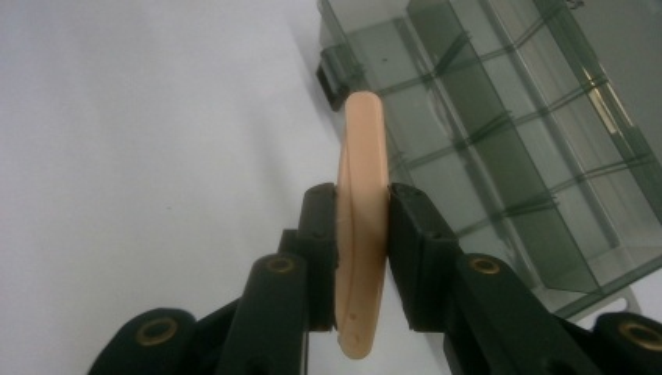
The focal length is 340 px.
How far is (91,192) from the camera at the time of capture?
18.1 centimetres

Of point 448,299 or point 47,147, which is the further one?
point 47,147

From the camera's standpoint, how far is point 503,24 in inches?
8.89

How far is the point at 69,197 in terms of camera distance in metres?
0.18

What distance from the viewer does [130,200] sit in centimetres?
18.2

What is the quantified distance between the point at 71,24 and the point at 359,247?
0.22 meters

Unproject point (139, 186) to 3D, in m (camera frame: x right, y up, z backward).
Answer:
(-0.103, 0.000, -0.183)

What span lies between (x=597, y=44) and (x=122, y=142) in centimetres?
31.0

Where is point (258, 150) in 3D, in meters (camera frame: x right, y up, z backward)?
(-0.041, 0.021, -0.194)

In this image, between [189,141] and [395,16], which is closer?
[189,141]

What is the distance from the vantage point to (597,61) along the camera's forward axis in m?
0.19

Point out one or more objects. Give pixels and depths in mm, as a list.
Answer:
- box (516, 133): 170 mm
- flat peach-coloured stick (363, 133): 86 mm

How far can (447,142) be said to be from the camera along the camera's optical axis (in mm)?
206

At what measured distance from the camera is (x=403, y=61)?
21.4 centimetres

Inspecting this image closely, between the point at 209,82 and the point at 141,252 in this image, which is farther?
the point at 209,82

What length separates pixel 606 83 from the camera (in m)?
0.18

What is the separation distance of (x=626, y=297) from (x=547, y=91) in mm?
134

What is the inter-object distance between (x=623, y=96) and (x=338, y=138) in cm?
19.6
